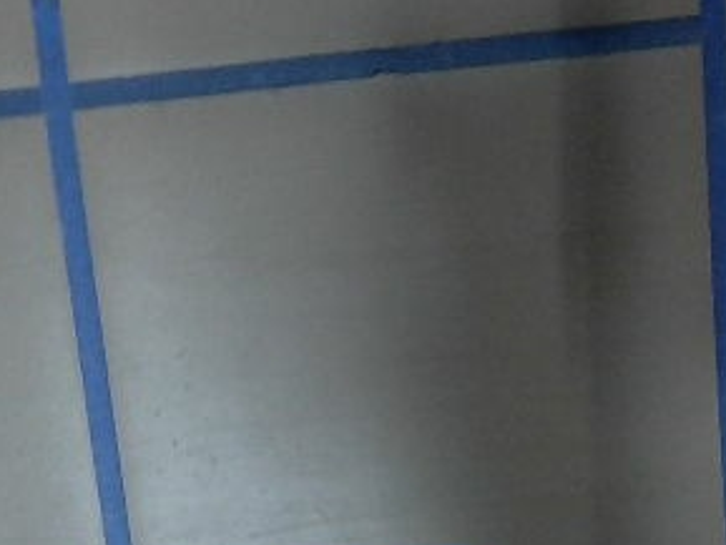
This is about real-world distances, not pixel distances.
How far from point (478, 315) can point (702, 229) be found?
89 mm

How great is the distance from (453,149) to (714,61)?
10.1 centimetres

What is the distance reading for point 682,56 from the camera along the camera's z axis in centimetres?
43.3

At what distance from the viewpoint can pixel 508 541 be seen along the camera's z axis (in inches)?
17.72

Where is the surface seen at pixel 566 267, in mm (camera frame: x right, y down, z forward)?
(77, -2, 440)

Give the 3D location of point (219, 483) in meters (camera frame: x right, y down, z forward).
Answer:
(-0.055, 0.082, 0.446)

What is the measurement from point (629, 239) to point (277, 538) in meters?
0.177

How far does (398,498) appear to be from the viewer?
44.8 centimetres

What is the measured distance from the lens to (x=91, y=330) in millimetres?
439

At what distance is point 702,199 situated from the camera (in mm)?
438

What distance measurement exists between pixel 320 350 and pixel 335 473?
1.91 inches

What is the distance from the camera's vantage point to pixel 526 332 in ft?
1.451

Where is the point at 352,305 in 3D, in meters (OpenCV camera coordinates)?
(-0.004, 0.012, 0.440)

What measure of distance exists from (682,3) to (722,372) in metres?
0.138

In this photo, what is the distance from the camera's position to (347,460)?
44.6cm

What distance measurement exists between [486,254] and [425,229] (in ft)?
0.081

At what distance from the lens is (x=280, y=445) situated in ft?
1.460

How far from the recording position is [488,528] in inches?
17.70
